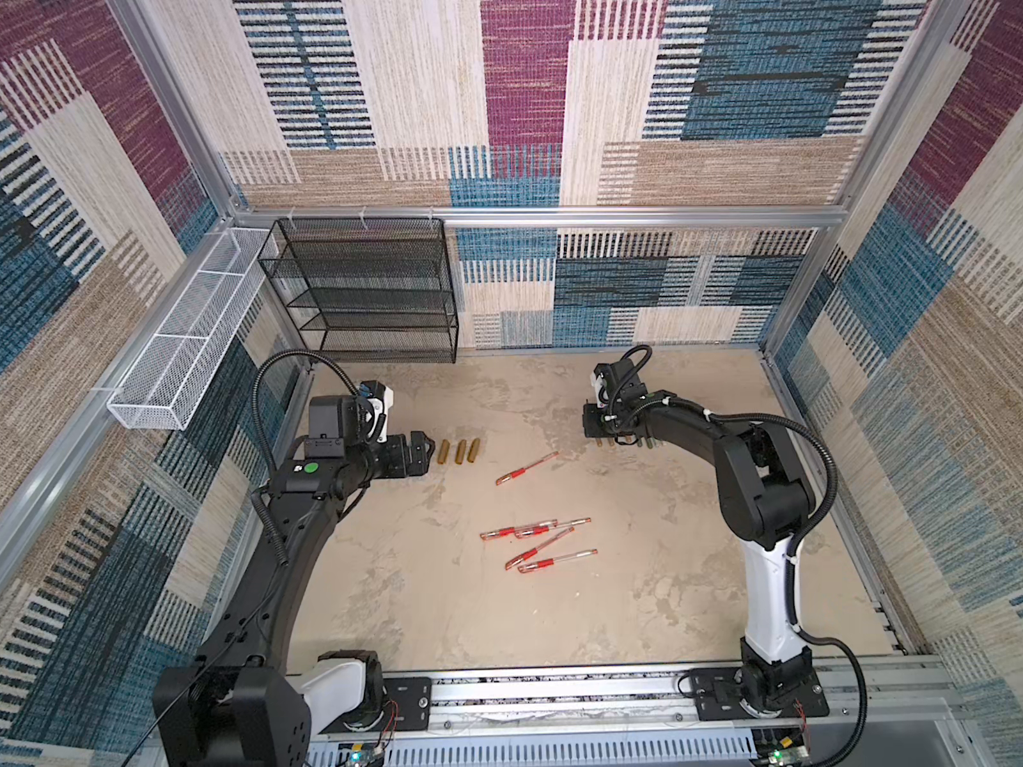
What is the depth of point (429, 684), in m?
0.763
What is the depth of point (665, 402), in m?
0.751
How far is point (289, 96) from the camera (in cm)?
79.7
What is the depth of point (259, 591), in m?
0.446
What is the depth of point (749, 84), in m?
0.798
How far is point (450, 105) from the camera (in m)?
0.810
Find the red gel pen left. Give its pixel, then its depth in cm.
(516, 533), 92.1 cm
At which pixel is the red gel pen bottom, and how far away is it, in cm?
(537, 564), 88.8 cm
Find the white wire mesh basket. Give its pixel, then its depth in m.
(160, 387), 0.713 m
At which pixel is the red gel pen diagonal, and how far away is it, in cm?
(529, 553), 90.2 cm
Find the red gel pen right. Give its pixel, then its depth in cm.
(539, 528), 93.5 cm
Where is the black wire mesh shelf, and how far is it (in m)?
(385, 287), 1.114 m
